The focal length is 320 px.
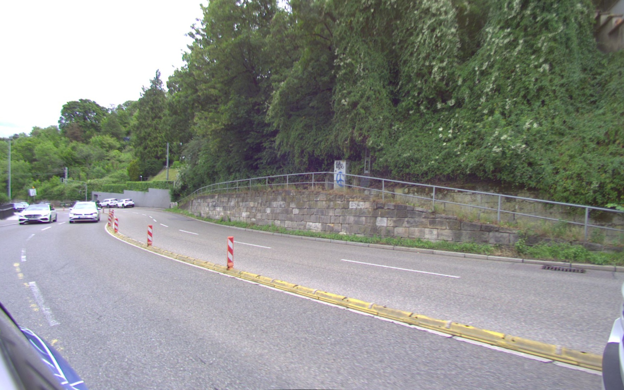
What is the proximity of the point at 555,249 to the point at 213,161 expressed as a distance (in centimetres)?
2587

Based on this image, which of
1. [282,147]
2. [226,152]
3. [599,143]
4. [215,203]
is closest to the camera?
[599,143]

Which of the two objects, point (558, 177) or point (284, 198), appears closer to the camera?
point (558, 177)

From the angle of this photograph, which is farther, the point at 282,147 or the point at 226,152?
the point at 226,152

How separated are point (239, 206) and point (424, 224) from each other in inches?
488

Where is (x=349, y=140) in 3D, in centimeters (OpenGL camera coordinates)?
(186, 230, -1438)

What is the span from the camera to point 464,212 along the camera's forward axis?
1137 centimetres

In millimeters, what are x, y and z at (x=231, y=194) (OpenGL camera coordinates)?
(-5023, -43, -21465)

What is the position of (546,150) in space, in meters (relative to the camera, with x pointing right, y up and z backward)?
(7.31, 1.29, -9.91)

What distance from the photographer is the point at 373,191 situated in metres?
14.2

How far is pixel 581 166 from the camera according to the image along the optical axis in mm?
9152

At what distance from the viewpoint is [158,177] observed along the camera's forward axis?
68927mm

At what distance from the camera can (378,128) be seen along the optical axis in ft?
45.5

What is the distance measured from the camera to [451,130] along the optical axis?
12.5 m

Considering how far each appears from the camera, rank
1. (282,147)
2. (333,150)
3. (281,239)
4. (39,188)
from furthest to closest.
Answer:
(39,188)
(282,147)
(333,150)
(281,239)

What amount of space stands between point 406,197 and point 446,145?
2456 mm

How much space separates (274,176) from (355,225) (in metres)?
8.55

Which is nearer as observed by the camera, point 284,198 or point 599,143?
point 599,143

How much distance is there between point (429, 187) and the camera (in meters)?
12.3

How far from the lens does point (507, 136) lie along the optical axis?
9.92 metres

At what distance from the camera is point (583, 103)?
1120 cm

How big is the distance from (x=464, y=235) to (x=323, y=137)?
8.44 meters

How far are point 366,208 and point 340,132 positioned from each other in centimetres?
413
